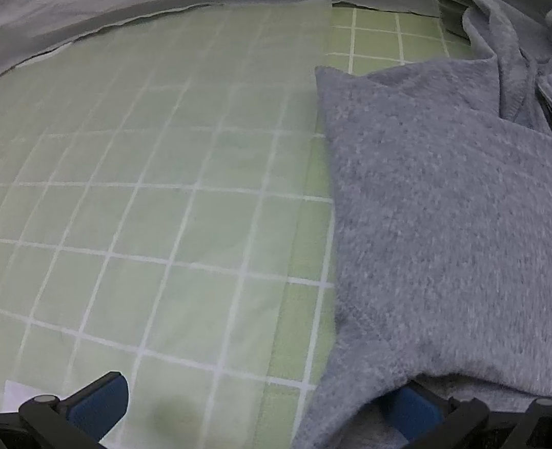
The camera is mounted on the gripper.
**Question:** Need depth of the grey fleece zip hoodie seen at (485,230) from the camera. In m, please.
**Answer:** 0.164 m

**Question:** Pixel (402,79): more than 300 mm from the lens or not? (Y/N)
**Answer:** N

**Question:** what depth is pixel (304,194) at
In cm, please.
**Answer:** 20.4 cm

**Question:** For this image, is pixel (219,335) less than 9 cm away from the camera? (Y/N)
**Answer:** N

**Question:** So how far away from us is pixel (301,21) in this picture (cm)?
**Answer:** 30.5 cm

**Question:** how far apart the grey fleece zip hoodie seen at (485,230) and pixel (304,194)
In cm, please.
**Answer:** 9.5 cm

